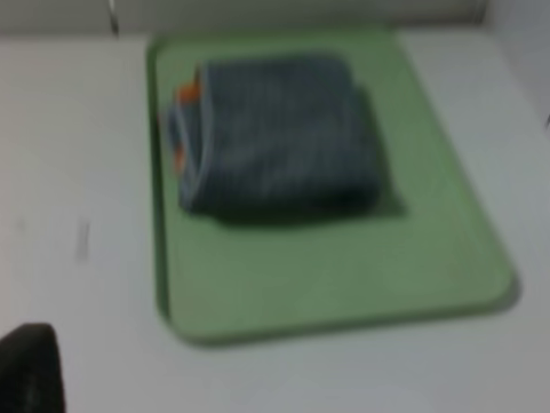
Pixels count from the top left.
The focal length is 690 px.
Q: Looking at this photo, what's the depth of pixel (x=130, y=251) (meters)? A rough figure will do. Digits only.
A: 0.53
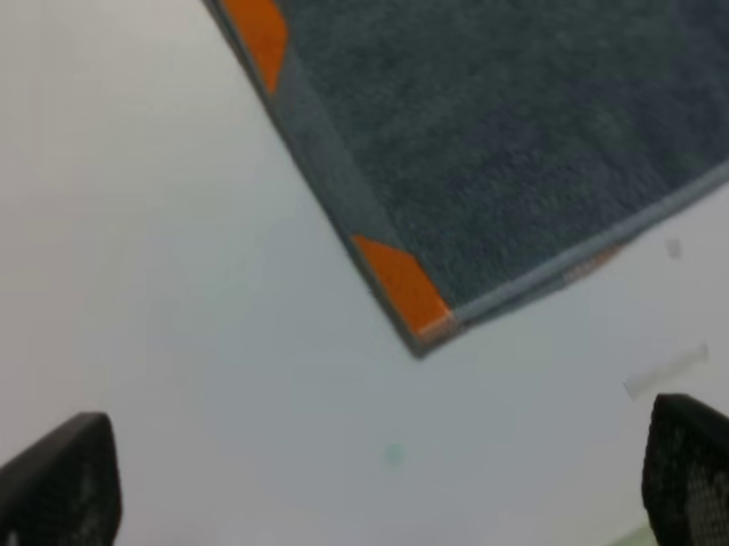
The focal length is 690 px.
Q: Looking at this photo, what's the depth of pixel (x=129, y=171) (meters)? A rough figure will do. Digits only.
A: 0.26
